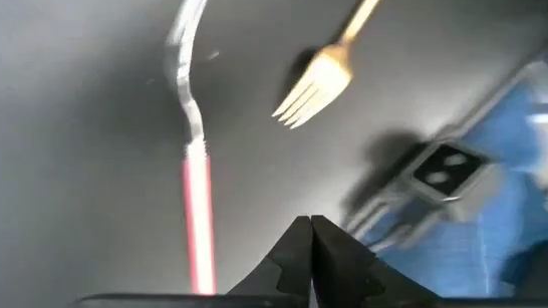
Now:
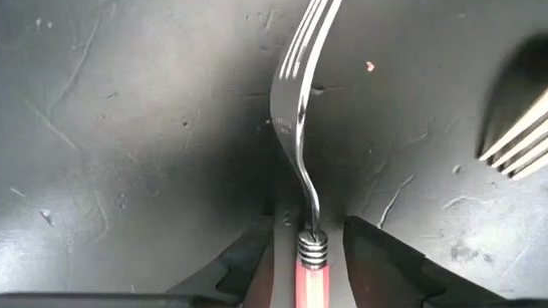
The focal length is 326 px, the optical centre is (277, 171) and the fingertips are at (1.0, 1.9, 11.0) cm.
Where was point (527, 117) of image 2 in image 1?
[292, 95]
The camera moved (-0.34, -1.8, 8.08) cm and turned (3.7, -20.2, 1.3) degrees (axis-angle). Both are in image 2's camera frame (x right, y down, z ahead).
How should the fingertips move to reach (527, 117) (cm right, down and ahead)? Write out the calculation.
In image 1: (292, 95)
Lens distortion: small
Corrected for the turn = (292, 95) rotated by (-3.7, 20.2, -1.3) degrees = (412, 110)
Parallax in x = 412 - 527 = -115 px
Pixels from centre = 412 - 277 = 135 px
Depth = (focal length * move right - pixels from centre * move ahead) / parallax = (326 * (-0.34) - 135 * 8.08) / (-115) = (-110.84 - 1090.8) / (-115) = -1201.64 / (-115) = 10.4 cm
Right of the camera = (x - centre x) * depth / focal length = (527 - 277) * 10.4 / 326 = 8.0 cm
Down from the camera = (y - centre y) * depth / focal length = (117 - 171) * 10.4 / 326 = -1.7 cm
Offset = (right, down, depth) - fingertips = (8.0, -1.7, 10.4) - (1.0, 1.9, 11.0) = (7.0, -3.6, -0.6) cm
Between the fingers? no
